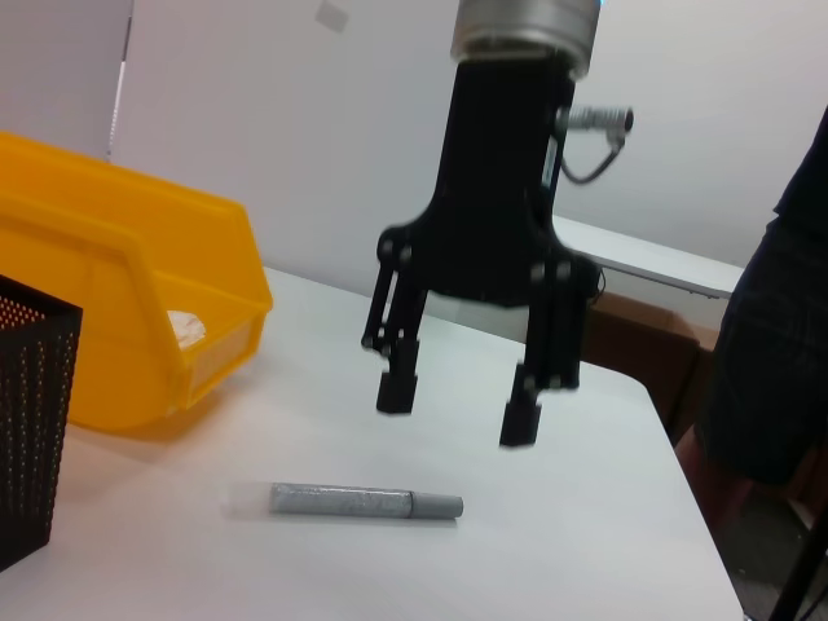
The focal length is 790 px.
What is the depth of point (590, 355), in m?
2.523
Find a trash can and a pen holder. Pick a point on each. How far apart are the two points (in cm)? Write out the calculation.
Trash can: at (118, 298), depth ~ 40.1 cm
Pen holder: at (32, 428), depth ~ 30.3 cm
Difference across the image ~ 5.2 cm
Depth difference = 40.1 - 30.3 = 9.8 cm
Distance = sqrt(difference across the image**2 + depth difference**2) = sqrt(5.2**2 + 9.8**2) = 11.1 cm
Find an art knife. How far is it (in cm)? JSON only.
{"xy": [365, 500], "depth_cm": 42.1}
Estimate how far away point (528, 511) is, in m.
0.476
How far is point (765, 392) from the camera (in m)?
1.242
